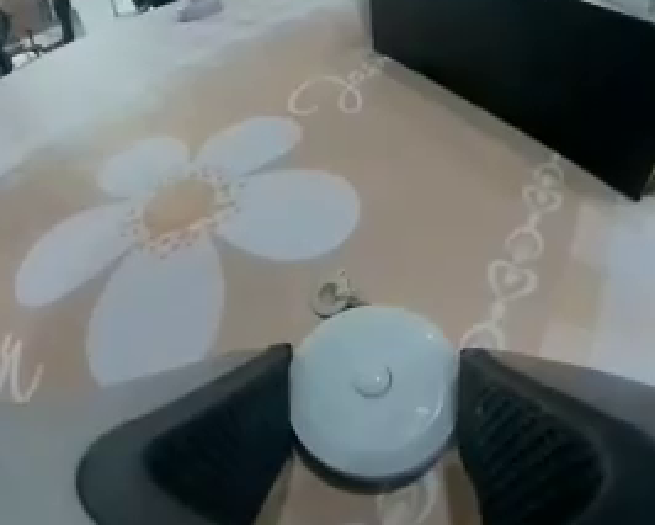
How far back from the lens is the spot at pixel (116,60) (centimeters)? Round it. 41 cm
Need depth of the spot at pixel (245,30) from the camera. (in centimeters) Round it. 41 cm
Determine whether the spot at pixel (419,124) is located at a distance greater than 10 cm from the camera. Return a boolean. true
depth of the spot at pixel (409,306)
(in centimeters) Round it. 15 cm
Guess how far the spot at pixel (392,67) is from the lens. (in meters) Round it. 0.28 m
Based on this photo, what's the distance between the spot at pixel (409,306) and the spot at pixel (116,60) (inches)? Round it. 19 in
